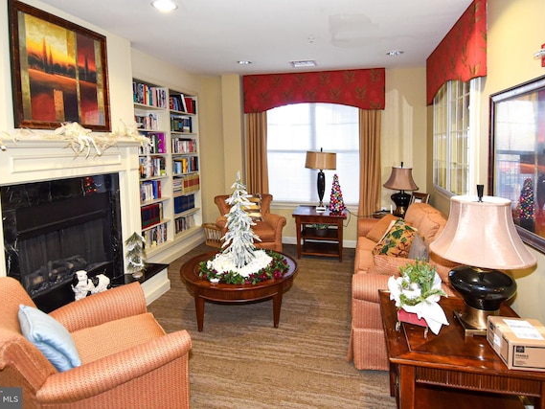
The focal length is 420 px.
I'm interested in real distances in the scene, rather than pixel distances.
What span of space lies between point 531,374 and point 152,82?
459 cm

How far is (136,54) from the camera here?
182 inches

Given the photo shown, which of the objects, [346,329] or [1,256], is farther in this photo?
[346,329]

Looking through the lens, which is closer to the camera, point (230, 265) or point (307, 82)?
point (230, 265)

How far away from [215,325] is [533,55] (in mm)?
2911

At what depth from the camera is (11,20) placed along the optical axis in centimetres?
284

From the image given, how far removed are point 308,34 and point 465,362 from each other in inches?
128

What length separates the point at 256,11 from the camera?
3334 mm

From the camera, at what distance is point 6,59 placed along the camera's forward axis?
2.85m

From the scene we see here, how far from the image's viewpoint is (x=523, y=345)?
67.3 inches

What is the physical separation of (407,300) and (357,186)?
14.1 feet

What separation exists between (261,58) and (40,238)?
3.23 metres

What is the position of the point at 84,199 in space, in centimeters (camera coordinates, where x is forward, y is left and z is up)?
(366, 164, 4)

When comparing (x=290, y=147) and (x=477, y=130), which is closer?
(x=477, y=130)

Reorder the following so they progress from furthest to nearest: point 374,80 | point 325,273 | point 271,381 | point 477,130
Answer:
point 374,80 → point 325,273 → point 477,130 → point 271,381

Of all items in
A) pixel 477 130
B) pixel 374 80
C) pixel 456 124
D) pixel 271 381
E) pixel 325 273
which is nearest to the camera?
pixel 271 381

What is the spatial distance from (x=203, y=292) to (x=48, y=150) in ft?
5.16

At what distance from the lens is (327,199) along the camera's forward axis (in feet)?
20.8

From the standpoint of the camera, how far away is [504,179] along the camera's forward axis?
2706mm

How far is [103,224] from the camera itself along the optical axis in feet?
13.1

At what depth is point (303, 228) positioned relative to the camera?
6.07 m

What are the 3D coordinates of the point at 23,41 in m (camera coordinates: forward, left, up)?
(2.95, 1.76, 1.15)

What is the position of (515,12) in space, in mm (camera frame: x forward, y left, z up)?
(2587, -1463, 1153)
